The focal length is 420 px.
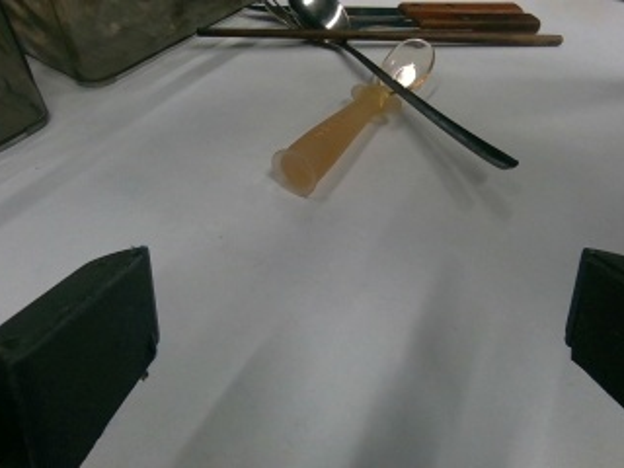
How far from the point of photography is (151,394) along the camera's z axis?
11.9cm

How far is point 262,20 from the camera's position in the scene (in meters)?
0.262

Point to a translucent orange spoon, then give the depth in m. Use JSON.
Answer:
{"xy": [340, 131], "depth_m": 0.188}

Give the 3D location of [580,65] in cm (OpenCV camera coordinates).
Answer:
(18.3, -11.5, 28.1)

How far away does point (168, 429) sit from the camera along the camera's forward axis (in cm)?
11.4

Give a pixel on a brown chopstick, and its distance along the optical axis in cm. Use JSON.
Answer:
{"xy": [379, 36], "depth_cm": 25.4}

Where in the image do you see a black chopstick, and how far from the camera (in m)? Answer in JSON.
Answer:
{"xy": [453, 127], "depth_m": 0.195}

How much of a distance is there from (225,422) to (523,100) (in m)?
0.235

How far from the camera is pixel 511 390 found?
13.2 centimetres

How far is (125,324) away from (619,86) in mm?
324

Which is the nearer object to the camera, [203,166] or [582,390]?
[582,390]

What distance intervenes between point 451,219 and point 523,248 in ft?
0.103

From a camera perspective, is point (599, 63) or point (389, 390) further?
point (599, 63)

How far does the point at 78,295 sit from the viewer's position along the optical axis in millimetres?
67

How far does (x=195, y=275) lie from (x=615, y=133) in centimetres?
24.0

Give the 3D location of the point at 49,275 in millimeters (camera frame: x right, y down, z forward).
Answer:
(-85, 14, 138)

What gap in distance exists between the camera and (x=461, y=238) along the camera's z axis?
6.69 inches

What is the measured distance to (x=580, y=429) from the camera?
126 millimetres

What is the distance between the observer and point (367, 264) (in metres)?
0.157

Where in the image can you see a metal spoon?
(320, 14)

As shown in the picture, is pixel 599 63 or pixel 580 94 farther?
pixel 599 63
